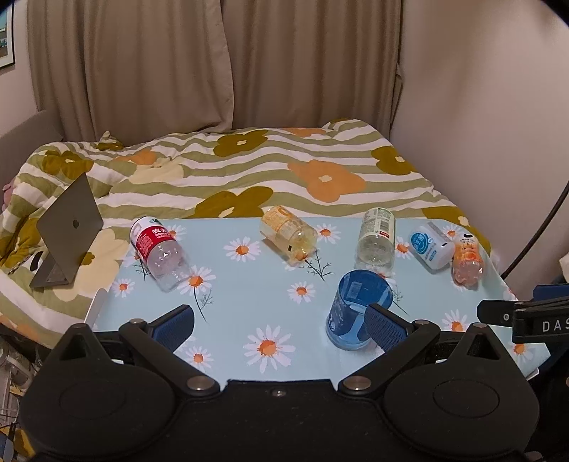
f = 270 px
How far does point (341,71) lie from the point of view of this shot? No need to be exact. Reply in plain English.
Answer: 1279 millimeters, roughly.
Distance of point (471,179) from the lens? No need to be exact. Reply in plain English.
Answer: About 844 millimeters from the camera.
Find the depth of point (261,370). No need to be exact. Reply in plain English.
Answer: Estimated at 293 millimeters.
What's the depth to point (139,195)? No need to be exact. Reply in plain English.
Answer: 878 millimeters.
distance from camera to point (166,151)? No need to be exact. Reply in plain English.
Answer: Close to 1125 millimeters.
Please tell me the depth of point (269,326) as seen from the camera. No need to be exact. Reply in plain English.
Answer: Around 339 millimeters.
What is the distance between the camera and point (319,225)? No need to be exact. Reply in plain English.
Answer: Around 491 millimeters.
In three-dimensional space, how far apart are point (166,151) and point (471,179)? No need to be exact. Reply in plain English.
Answer: Approximately 1360 millimeters.
